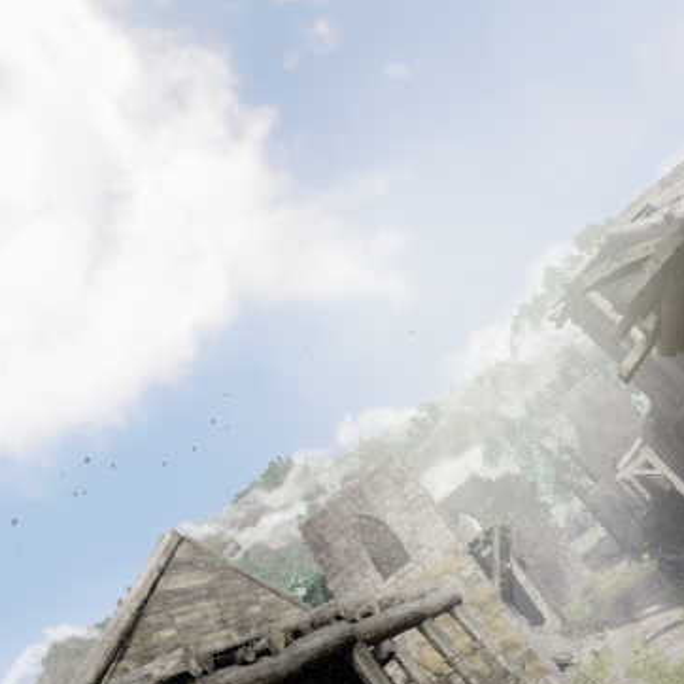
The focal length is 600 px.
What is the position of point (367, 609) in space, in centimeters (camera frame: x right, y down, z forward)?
(49, 582, 1436)

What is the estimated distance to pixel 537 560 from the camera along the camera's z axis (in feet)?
161

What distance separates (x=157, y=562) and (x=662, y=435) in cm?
2421

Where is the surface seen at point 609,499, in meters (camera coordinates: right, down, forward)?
(19.83, 11.42, 48.91)

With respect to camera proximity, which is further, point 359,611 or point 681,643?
point 681,643

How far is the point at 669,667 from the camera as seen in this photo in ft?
63.4

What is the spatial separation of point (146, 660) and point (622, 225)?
1953 centimetres

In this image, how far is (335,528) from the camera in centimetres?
3014

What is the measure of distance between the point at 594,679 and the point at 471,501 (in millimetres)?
27817

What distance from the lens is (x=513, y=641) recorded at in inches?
1042

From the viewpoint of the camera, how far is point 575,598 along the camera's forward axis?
153ft

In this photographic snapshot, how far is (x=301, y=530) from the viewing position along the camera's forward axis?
30569mm

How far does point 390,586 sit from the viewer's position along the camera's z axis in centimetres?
2857

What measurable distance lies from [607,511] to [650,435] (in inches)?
719

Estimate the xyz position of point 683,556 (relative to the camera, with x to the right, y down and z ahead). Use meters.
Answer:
(16.83, 10.38, 33.11)

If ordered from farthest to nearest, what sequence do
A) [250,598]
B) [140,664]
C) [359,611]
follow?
[250,598] → [359,611] → [140,664]

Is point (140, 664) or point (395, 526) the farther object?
point (395, 526)

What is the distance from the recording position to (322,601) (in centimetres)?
3730

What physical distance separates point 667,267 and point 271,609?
42.7 ft

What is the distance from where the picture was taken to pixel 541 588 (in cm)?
3325

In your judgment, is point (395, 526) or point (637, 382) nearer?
point (637, 382)

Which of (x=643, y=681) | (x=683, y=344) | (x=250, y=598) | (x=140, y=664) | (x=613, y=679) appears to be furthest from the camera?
(x=613, y=679)

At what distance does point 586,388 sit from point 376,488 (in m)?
28.2
